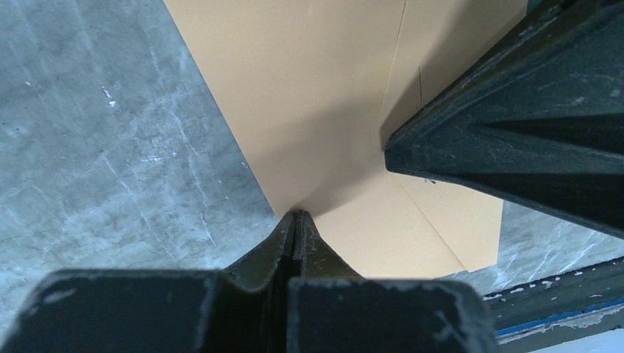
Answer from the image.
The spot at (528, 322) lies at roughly 257 millimetres from the camera.
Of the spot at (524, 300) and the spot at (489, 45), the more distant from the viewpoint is the spot at (524, 300).
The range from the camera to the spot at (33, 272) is 153 millimetres.
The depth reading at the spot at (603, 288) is 238 millimetres.
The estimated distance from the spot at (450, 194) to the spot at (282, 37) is 107 millimetres.
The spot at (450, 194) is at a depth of 154 millimetres.
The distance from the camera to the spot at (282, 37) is 102 millimetres.
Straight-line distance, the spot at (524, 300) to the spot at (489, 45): 208 millimetres.
